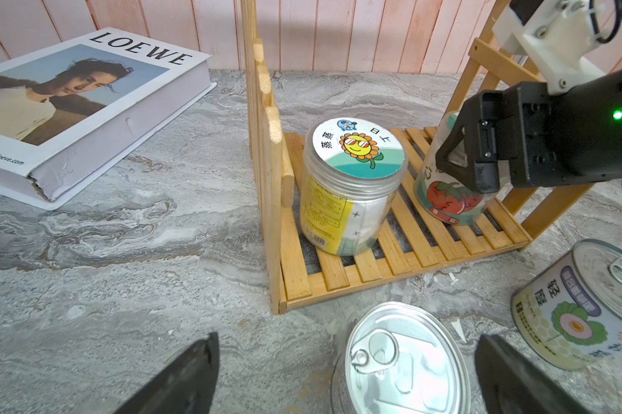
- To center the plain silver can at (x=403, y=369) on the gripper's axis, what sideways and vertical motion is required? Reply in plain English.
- The in-plane displacement from the gripper axis to the plain silver can at (x=403, y=369) amounts to 3.3 cm right and 7.1 cm down.
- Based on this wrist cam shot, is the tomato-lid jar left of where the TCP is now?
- No
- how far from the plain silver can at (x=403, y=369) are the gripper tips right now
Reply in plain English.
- From the fingertips, the distance to the plain silver can at (x=403, y=369) comes to 8.6 cm.
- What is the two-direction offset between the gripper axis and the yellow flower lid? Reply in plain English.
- In the wrist camera view, aligning the jaws with the yellow flower lid takes a move of 0.5 cm right and 0.8 cm up.
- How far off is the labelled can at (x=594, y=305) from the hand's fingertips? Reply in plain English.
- The distance separating the labelled can at (x=594, y=305) from the fingertips is 20.5 cm.
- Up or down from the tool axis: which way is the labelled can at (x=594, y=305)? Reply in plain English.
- To aim directly at the labelled can at (x=594, y=305), the end effector must shift, in its own frame, down.
